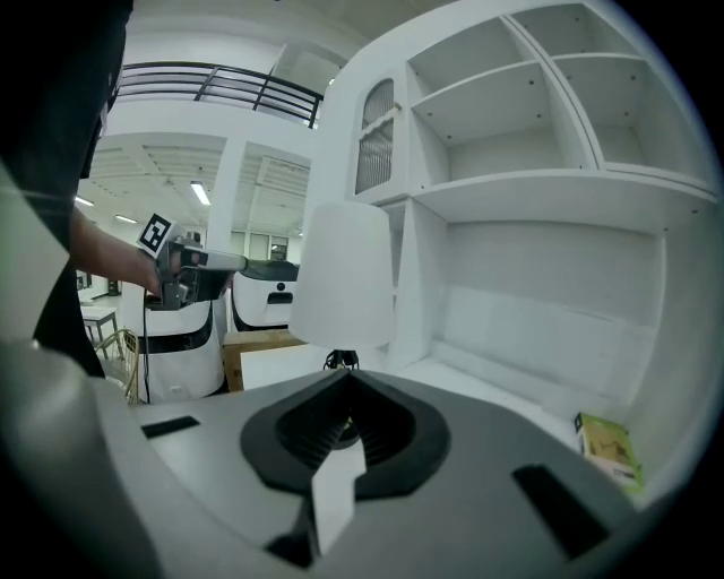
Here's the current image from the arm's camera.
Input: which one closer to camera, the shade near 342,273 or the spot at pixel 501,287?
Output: shade near 342,273
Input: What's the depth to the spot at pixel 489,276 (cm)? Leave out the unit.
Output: 46.2
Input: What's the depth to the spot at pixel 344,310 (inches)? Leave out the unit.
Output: 7.6
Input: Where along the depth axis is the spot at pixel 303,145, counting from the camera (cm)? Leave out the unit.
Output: 162.3
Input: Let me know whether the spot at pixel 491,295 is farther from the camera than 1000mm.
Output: No.
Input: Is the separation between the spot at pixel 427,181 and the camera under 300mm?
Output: No.
